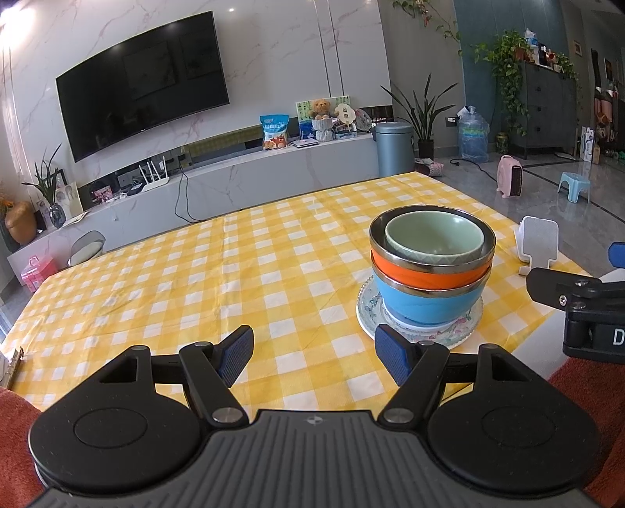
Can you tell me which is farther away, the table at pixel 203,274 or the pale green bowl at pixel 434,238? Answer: The table
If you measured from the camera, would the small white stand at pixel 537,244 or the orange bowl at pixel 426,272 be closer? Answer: The orange bowl
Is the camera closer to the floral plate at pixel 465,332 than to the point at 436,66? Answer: Yes
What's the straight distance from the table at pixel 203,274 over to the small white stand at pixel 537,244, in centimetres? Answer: 52 cm
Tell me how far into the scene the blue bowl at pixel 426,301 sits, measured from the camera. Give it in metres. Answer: 0.23 m
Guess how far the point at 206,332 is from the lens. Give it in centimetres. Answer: 34 cm
